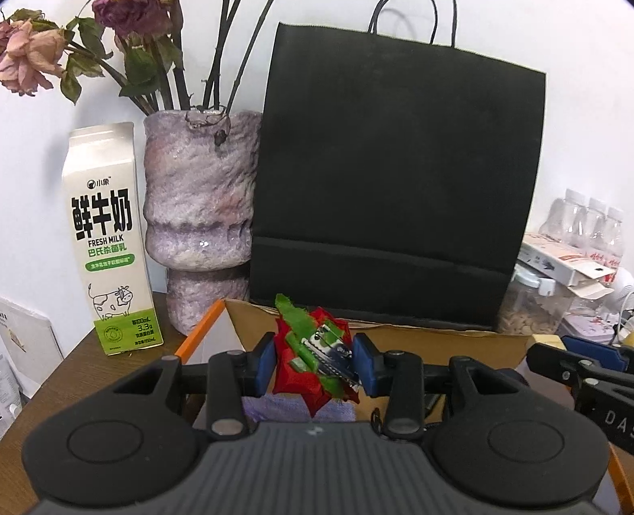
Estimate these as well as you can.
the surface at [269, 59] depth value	29.4 centimeters
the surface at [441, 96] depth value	20.8 centimeters
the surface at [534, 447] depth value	4.1 centimeters
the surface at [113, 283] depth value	23.8 centimeters
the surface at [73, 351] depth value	24.6 centimeters
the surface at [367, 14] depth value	26.7 centimeters
